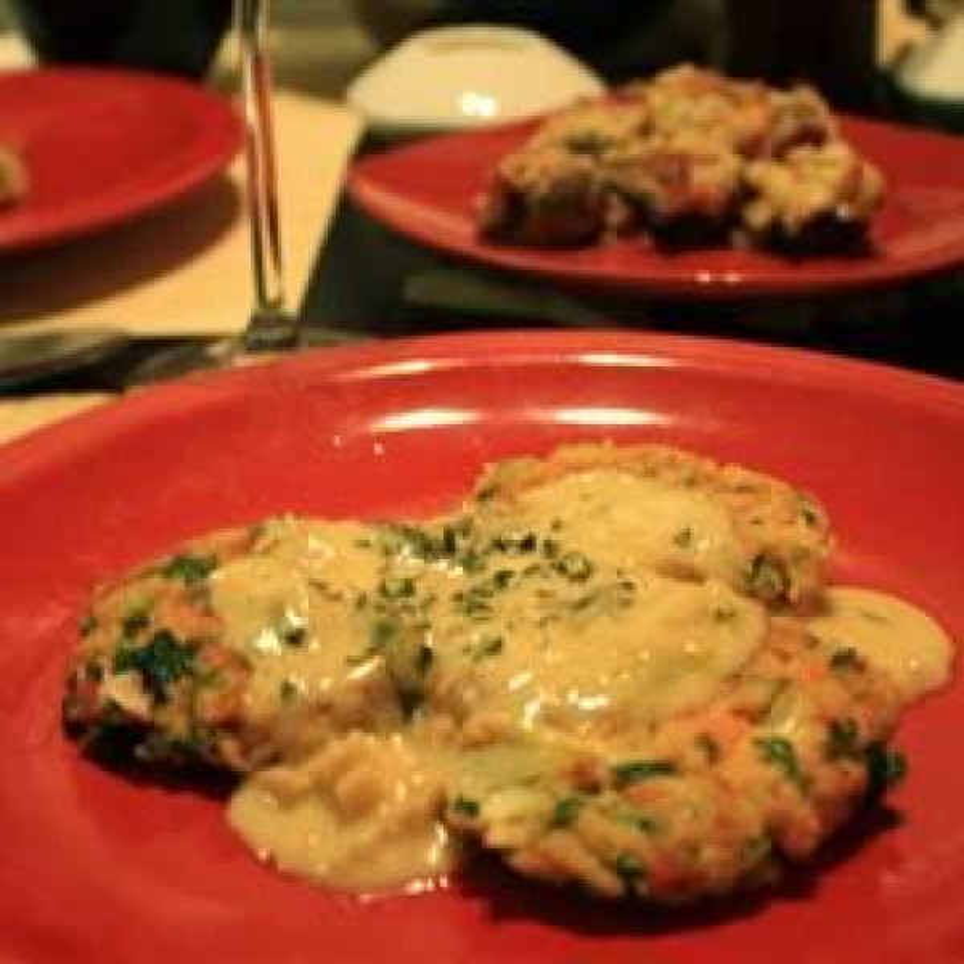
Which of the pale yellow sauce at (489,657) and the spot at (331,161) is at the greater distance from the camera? spot at (331,161)
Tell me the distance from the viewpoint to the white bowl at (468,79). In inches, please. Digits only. 50.0
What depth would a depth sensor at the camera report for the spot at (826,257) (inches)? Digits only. 39.8
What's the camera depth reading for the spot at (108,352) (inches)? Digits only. 38.6
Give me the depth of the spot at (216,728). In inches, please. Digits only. 27.8
